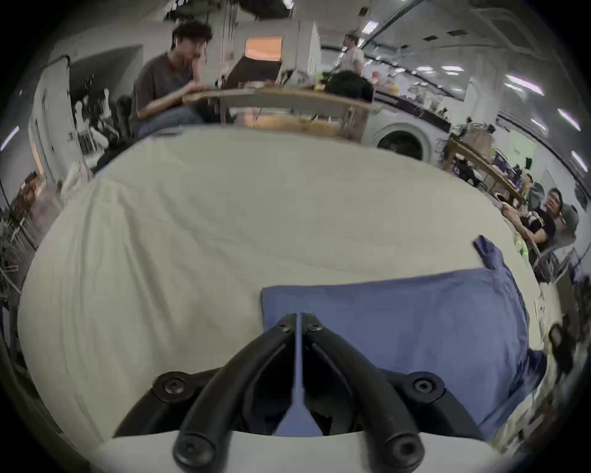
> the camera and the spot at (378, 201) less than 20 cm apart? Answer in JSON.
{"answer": false}
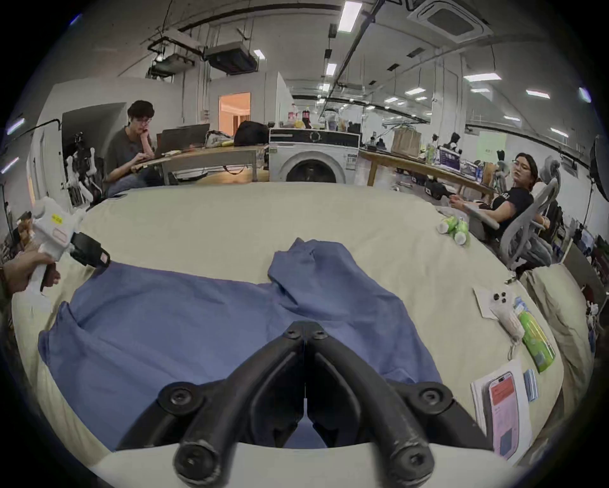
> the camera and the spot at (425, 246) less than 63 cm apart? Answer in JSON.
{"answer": true}
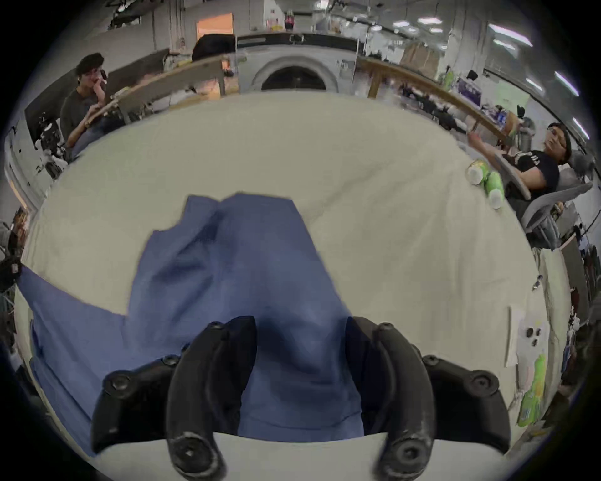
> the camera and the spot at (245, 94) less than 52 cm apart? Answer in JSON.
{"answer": true}
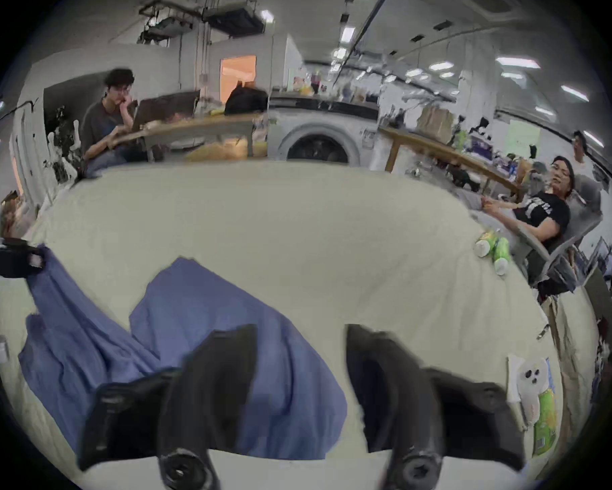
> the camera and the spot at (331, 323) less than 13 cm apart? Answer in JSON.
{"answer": false}
